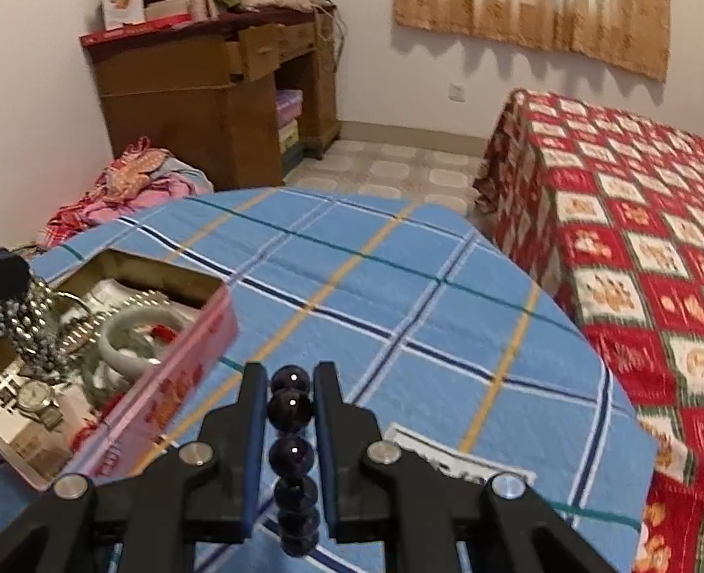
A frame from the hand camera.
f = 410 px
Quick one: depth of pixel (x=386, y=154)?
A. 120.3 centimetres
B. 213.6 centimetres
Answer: B
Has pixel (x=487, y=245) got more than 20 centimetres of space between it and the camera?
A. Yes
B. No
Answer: A
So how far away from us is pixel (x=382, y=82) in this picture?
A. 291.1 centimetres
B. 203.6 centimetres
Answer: B
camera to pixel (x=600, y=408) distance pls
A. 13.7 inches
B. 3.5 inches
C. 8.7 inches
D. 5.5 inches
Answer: C
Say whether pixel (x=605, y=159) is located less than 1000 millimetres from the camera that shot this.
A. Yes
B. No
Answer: A
